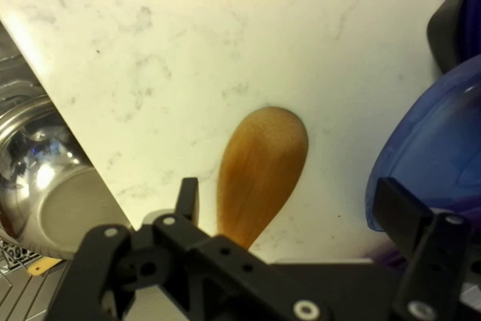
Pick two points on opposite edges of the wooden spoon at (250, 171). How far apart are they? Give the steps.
Physical size ≈ 5.8 cm
Endpoints: (222, 157), (291, 192)
Apparent size = sqrt((291 - 222)^2 + (192 - 157)^2) = 77 px
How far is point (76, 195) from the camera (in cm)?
43.6
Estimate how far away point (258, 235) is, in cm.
24.5
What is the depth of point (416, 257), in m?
0.090
